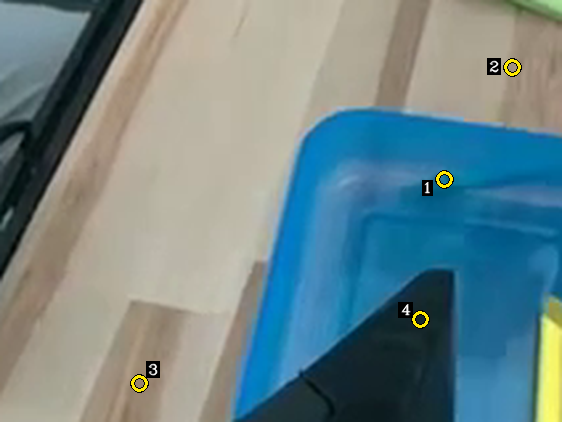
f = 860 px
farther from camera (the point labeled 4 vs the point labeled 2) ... point labeled 2
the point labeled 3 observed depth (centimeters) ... 35.1
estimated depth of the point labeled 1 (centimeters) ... 36.0
